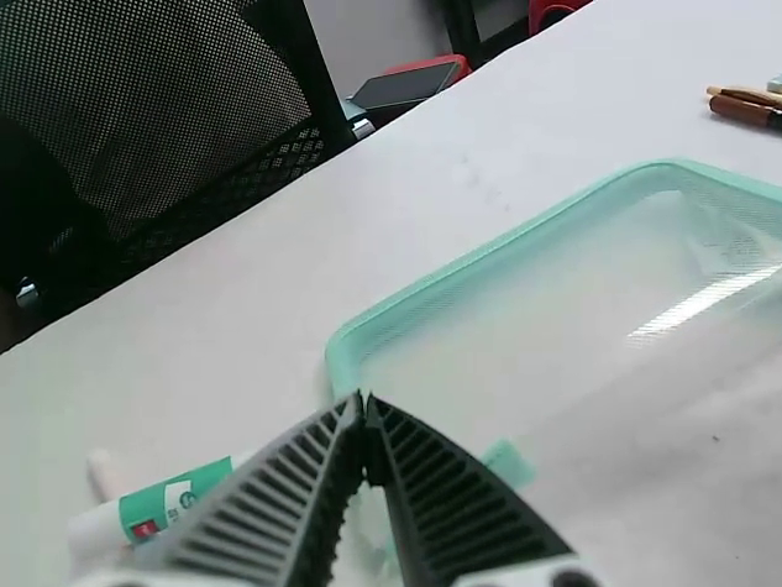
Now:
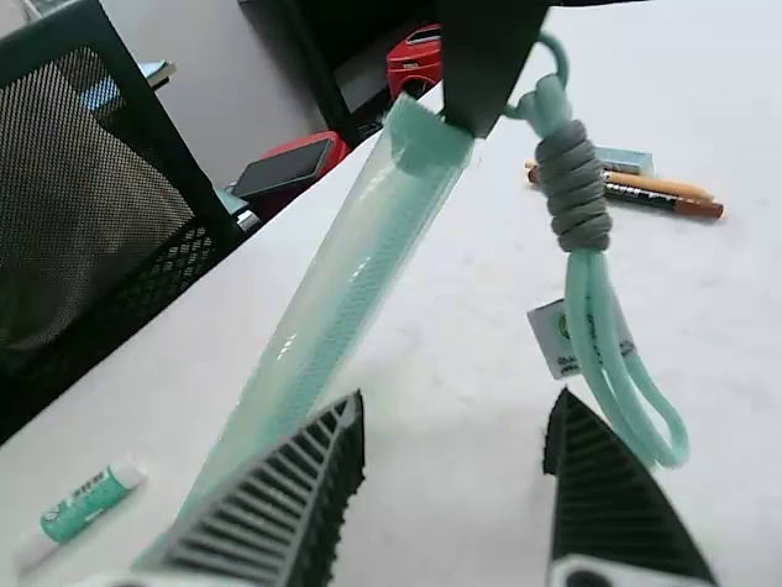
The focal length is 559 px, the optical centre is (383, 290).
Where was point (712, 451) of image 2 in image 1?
out of view
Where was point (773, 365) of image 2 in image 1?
out of view
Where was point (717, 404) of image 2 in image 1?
out of view
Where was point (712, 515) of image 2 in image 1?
out of view
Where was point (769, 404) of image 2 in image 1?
out of view
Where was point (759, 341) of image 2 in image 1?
out of view
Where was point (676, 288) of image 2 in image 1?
out of view
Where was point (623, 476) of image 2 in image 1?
on the gripper
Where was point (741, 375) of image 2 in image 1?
out of view
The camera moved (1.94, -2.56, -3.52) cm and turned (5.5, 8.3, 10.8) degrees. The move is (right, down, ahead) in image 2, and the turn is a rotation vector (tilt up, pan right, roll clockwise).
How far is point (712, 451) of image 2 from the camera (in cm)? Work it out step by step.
Same point in image 1: out of view, so can't triangulate
Depth ≈ 23.0 cm
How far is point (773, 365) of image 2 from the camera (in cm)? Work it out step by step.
Same point in image 1: out of view, so can't triangulate
Depth ≈ 24.7 cm
